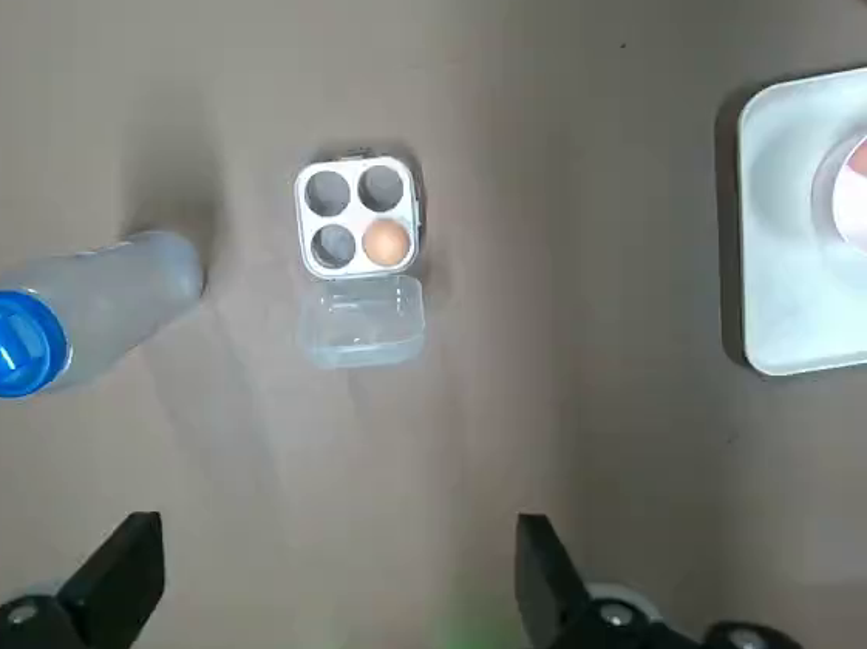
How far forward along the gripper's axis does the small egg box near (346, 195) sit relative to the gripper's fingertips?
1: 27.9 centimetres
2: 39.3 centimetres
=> 2
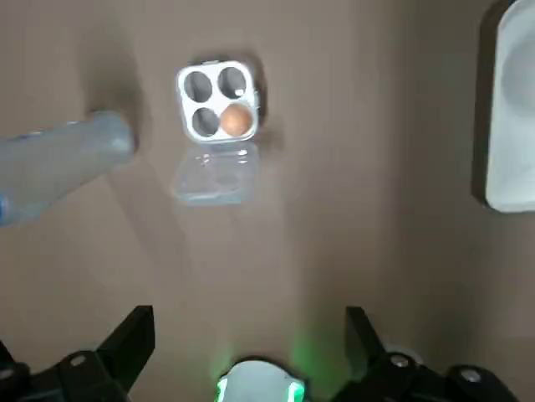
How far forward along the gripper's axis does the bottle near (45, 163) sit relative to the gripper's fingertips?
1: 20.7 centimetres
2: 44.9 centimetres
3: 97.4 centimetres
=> 1
